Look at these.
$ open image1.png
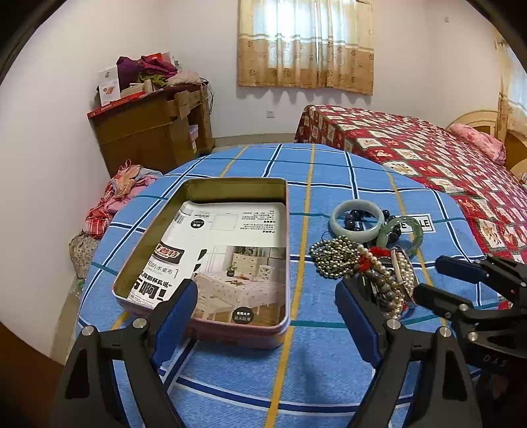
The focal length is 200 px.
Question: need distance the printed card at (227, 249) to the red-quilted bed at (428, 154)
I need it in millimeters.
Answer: 724 millimetres

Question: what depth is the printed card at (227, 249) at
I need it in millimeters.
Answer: 230 millimetres

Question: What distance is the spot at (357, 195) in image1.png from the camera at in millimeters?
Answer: 303 millimetres

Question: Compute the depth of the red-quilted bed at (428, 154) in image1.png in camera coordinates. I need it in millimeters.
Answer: 503 millimetres

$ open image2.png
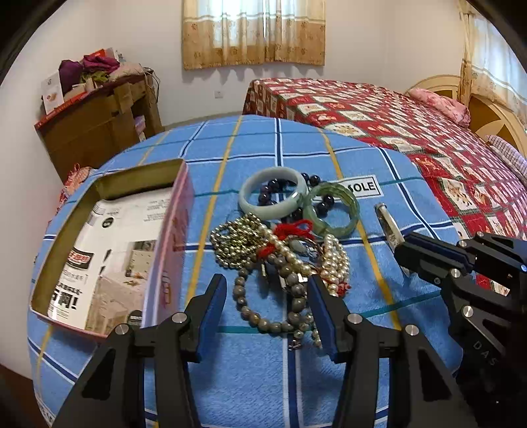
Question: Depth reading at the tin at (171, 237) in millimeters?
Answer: 150 millimetres

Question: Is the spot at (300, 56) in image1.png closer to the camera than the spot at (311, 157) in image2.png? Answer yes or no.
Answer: no

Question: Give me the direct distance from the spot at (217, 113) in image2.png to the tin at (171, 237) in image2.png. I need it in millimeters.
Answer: 2256 millimetres

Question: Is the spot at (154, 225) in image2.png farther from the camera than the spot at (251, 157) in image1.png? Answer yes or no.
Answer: no

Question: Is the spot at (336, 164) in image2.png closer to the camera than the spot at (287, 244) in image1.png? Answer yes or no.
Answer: no

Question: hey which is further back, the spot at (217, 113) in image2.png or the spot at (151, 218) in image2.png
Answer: the spot at (217, 113) in image2.png

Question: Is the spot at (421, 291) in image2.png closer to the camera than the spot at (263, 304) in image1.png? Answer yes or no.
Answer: yes

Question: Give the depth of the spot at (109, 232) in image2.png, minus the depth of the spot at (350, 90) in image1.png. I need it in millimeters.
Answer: -1516 millimetres

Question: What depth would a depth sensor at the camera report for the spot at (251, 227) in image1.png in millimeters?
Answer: 259 millimetres

